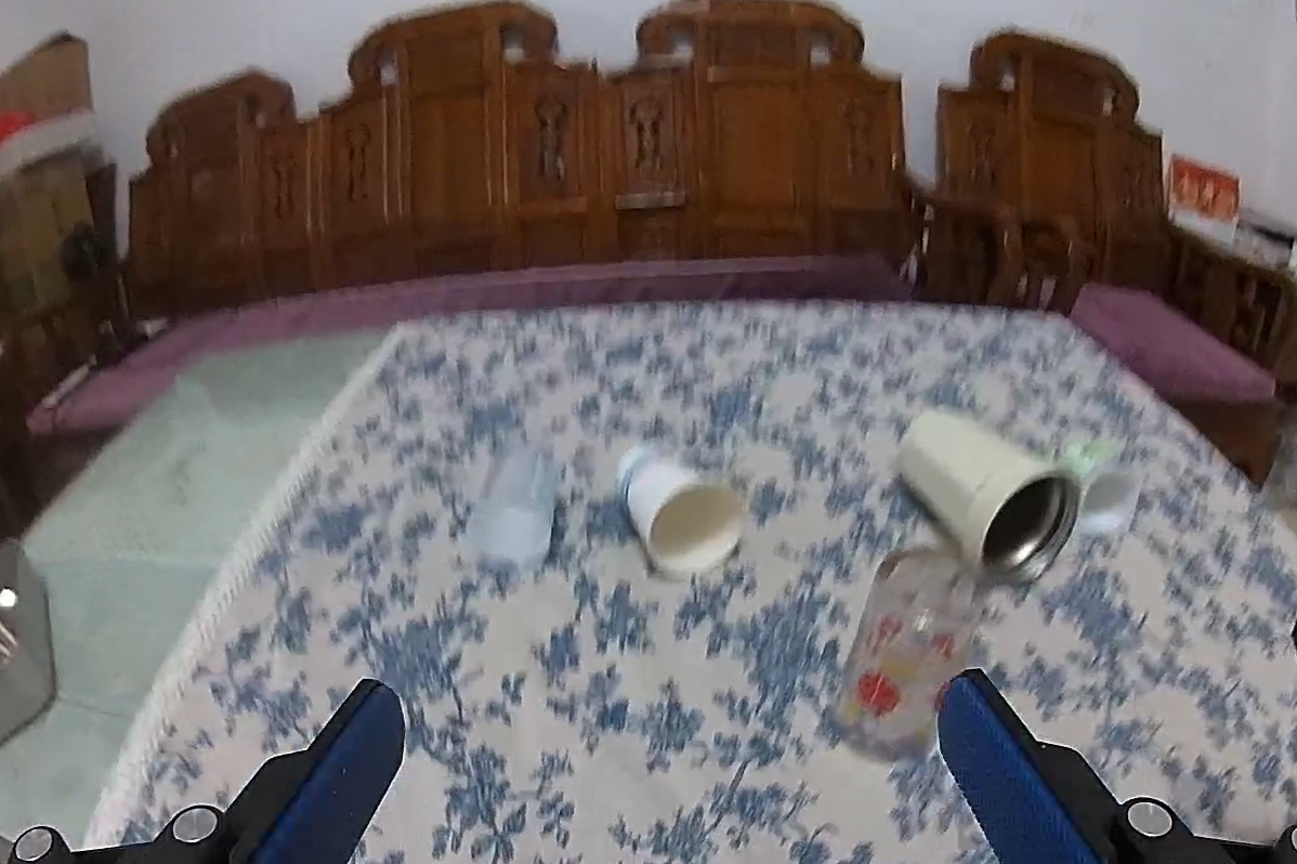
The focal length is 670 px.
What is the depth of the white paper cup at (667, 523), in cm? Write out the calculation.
Real size ≈ 6.9 cm
Edges: (649, 564), (693, 469)
Apparent size = √((693 − 649)² + (564 − 469)²) = 105 px
Distance from the camera = focal length × real size / apparent size = 670 × 6.9 / 105 = 44.0 cm
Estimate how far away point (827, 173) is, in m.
1.385
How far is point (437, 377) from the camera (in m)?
0.725
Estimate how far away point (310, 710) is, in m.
0.346
